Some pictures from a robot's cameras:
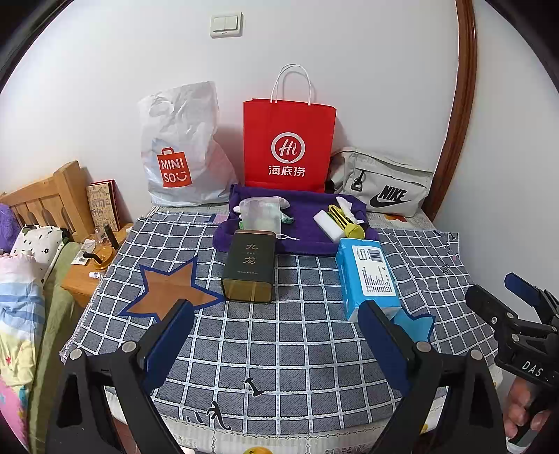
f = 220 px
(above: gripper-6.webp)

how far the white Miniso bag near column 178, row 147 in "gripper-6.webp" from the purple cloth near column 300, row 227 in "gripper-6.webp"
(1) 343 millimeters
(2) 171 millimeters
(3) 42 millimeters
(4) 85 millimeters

1

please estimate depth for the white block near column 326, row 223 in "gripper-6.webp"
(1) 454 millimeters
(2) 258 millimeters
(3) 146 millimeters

1

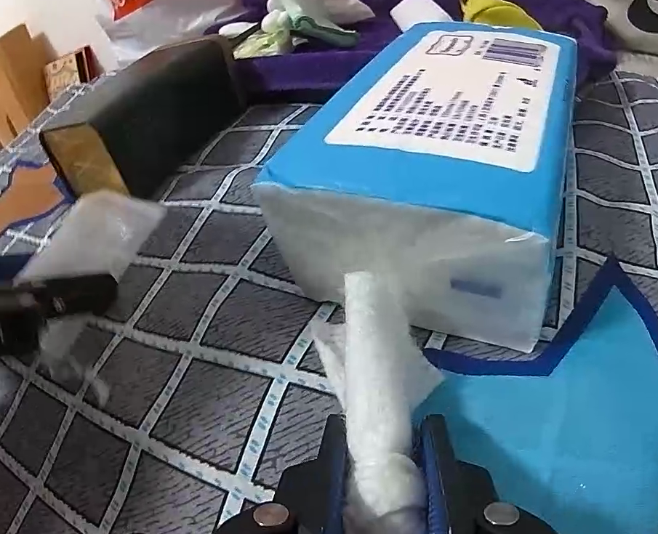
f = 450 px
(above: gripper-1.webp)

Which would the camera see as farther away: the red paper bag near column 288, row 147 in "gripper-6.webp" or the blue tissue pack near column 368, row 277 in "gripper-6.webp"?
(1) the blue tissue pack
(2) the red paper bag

2

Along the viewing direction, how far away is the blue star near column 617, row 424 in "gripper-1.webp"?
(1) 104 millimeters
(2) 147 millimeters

1

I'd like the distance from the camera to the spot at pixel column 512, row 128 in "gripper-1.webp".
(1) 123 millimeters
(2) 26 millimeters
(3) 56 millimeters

1

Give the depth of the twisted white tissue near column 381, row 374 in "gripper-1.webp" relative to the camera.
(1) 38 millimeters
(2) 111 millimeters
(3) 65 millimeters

2

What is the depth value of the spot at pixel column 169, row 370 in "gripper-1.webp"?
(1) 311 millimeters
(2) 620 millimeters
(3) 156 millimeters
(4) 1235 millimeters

3

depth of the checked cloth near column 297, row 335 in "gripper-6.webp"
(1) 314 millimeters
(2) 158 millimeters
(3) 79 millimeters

1

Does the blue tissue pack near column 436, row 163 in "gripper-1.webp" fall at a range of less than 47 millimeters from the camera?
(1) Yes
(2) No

2

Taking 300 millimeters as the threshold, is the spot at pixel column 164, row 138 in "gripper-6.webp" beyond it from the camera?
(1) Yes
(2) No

1

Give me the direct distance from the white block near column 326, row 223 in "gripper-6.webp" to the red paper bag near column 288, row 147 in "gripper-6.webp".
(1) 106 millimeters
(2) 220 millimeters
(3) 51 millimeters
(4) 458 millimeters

2

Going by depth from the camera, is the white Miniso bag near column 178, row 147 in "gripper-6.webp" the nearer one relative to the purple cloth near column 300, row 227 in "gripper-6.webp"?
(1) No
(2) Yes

2

